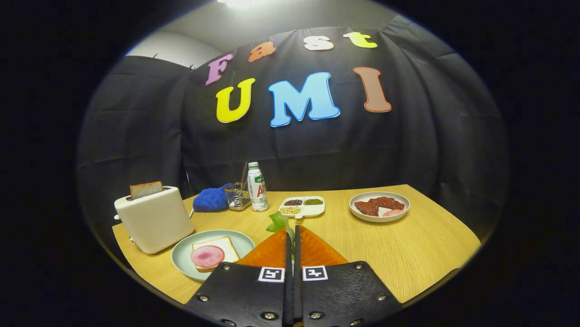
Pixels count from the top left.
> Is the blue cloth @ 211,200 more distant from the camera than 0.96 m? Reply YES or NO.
NO
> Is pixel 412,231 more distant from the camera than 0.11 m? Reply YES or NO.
YES
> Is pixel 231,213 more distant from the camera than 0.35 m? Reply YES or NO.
YES
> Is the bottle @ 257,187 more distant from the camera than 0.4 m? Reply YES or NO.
YES
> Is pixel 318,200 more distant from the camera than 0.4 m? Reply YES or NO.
YES
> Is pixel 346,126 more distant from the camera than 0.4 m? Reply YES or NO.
YES
